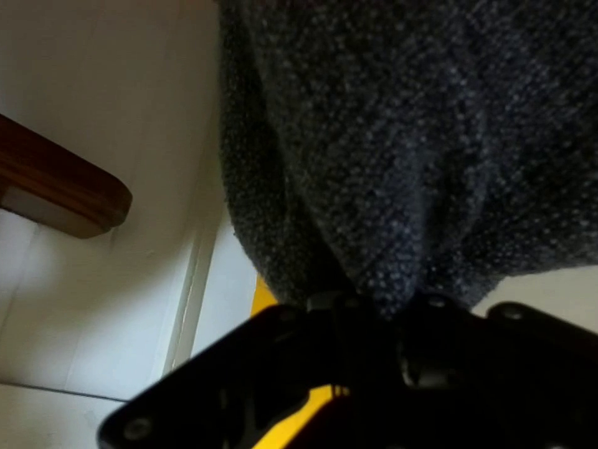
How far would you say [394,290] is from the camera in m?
0.133

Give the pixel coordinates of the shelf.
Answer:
(21, 158)

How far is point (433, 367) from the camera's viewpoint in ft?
0.374

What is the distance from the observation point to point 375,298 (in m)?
0.128

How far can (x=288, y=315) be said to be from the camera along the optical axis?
0.388 feet

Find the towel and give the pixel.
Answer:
[429, 143]

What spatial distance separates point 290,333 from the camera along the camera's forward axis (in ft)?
0.368
